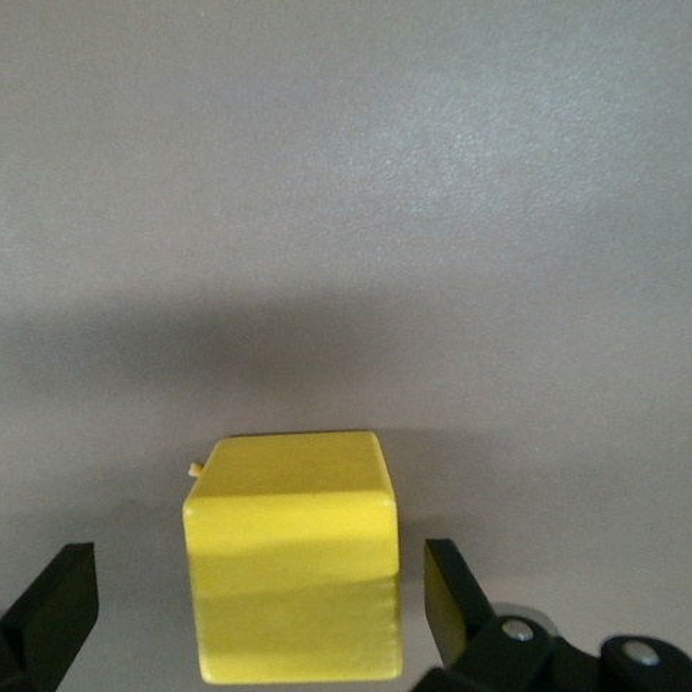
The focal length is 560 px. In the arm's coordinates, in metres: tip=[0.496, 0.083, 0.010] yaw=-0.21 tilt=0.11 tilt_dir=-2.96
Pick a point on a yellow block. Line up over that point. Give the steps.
Yellow block: at (291, 554)
Spot straight below the gripper: (260, 551)
Error right in the image ~ 0.013 m
Error up in the image ~ 0.020 m
Image right, in the arm's axes = (cos(yaw), sin(yaw)) = (cos(-0.21), sin(-0.21)) = (0.978, -0.208)
Image up, in the arm's axes = (-sin(yaw), cos(yaw)) = (0.208, 0.978)
Move = error right * image right + error up * image up = 0.013 * (0.978, -0.208) + 0.020 * (0.208, 0.978) = (0.017, 0.017) m
Target = tip + move = (0.496, 0.083) + (0.017, 0.017) = (0.513, 0.100) m
Length of the move = sqrt(0.017**2 + 0.017**2) = 0.024 m
Already lined up (within 0.02 m)? 0.024 >= 0.02, so no
